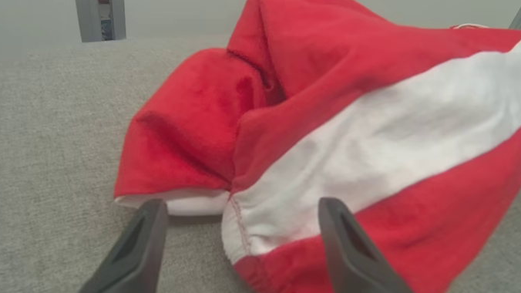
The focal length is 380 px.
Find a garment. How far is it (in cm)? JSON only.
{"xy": [357, 109], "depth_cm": 12.6}
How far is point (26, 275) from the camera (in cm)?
13.9
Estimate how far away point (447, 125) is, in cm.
13.2
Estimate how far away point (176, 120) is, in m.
0.148
